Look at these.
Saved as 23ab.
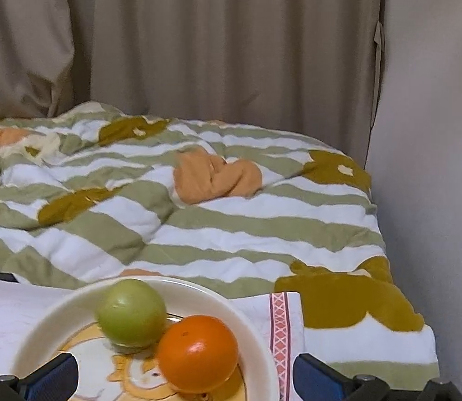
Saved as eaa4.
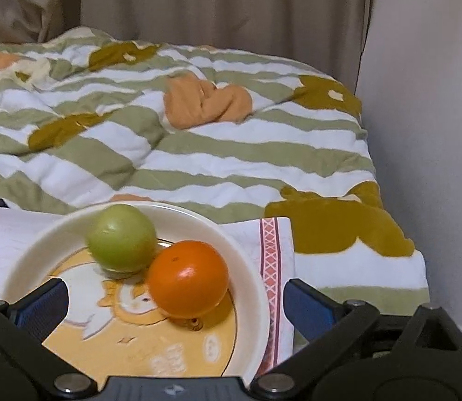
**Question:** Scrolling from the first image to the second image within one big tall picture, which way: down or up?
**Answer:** down

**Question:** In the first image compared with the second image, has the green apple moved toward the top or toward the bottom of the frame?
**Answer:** toward the bottom

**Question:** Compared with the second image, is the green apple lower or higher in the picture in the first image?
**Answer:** lower

